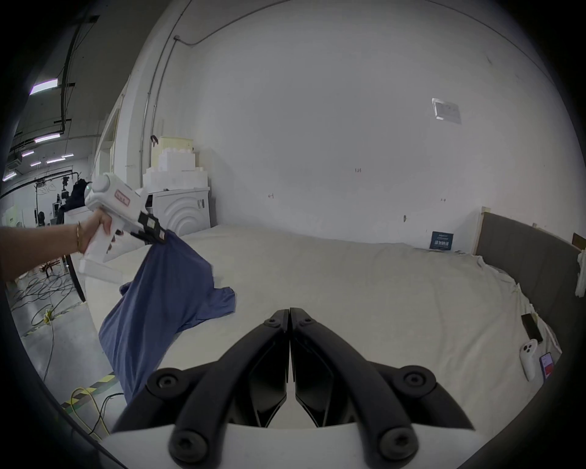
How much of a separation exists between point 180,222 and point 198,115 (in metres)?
1.24

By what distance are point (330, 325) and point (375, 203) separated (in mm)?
890

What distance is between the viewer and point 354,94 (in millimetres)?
880

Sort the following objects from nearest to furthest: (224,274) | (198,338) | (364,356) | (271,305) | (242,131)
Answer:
(364,356) < (198,338) < (271,305) < (224,274) < (242,131)

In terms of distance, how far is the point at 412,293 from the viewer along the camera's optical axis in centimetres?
48.6

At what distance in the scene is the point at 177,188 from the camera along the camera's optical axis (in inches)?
45.05

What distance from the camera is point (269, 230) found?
126.2cm

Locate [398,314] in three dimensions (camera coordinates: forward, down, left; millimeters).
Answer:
(403, 227, -298)

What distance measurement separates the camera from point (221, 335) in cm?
34.5

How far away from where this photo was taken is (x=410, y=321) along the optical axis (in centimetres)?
36.7

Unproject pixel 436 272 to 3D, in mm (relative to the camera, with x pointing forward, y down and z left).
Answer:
(590, 169, -640)

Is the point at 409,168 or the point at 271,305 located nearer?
the point at 271,305

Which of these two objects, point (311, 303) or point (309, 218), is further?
point (309, 218)

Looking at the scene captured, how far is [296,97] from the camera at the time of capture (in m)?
1.03

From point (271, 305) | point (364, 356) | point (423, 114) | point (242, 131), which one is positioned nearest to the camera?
point (364, 356)

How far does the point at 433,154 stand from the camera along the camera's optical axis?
2.610 feet

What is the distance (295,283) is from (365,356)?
339 millimetres

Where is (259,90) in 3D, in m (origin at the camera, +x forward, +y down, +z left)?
(1.112, -1.209, 0.286)

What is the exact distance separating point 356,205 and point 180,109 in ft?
7.65

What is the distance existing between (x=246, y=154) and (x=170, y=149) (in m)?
0.64

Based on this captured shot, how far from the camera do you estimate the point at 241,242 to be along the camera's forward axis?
38.58 inches

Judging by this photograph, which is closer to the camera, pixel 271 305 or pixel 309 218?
pixel 271 305

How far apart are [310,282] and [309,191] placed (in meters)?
0.77
